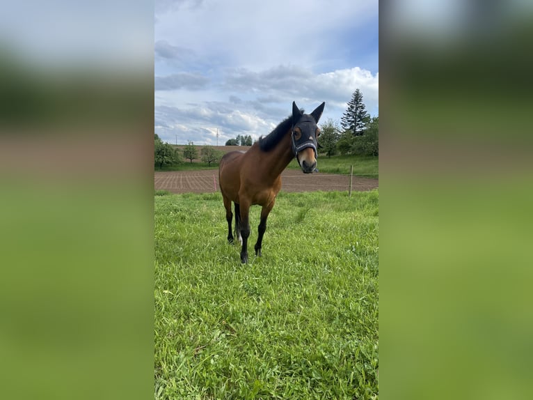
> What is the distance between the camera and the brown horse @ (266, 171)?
3.54 meters
